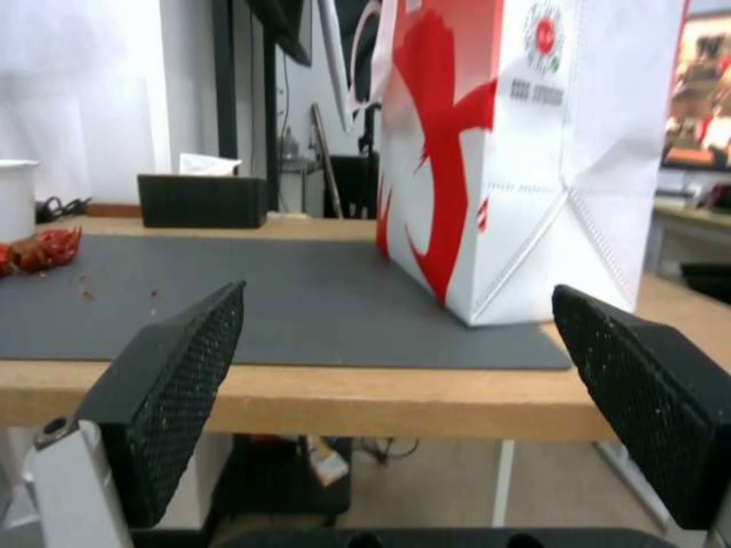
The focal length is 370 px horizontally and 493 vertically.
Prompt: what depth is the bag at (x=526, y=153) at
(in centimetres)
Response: 29.7

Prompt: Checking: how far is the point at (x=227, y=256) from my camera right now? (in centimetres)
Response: 53.5

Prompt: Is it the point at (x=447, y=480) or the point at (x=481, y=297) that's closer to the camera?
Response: point at (x=481, y=297)

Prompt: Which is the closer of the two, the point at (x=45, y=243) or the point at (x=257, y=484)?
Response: point at (x=45, y=243)

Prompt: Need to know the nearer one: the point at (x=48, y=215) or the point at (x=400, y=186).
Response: point at (x=400, y=186)

